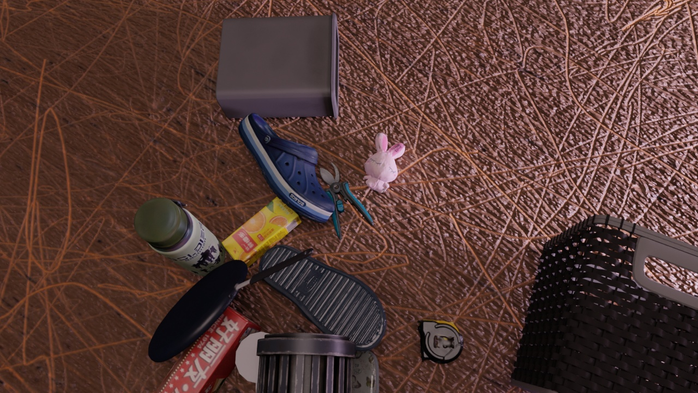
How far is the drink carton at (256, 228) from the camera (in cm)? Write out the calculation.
Edges: (231, 258), (289, 207)
True size across the view ≈ 13.7 cm
Size in pixels = √((289 − 231)² + (258 − 207)²) = 77 px
Focal length ≈ 500 px
Depth = focal length × true size ÷ size in pixels = 500 × 13.7 ÷ 77 = 89.0 cm
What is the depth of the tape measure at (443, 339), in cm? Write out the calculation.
Edges: (420, 341), (463, 341)
True size across the view ≈ 7.2 cm
Size in pixels = 463 − 420 = 43 px
Depth = focal length × true size ÷ size in pixels = 500 × 7.2 ÷ 43 = 83.7 cm
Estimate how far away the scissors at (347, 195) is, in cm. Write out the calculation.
Edges: (320, 167), (372, 225)
True size across the view ≈ 14.3 cm
Size in pixels = √((372 − 320)² + (225 − 167)²) = 78 px
Depth = focal length × true size ÷ size in pixels = 500 × 14.3 ÷ 78 = 91.7 cm
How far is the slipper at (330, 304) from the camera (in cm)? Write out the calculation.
Edges: (259, 264), (385, 328)
True size across the view ≈ 23.9 cm
Size in pixels = √((385 − 259)² + (328 − 264)²) = 141 px
Depth = focal length × true size ÷ size in pixels = 500 × 23.9 ÷ 141 = 84.8 cm
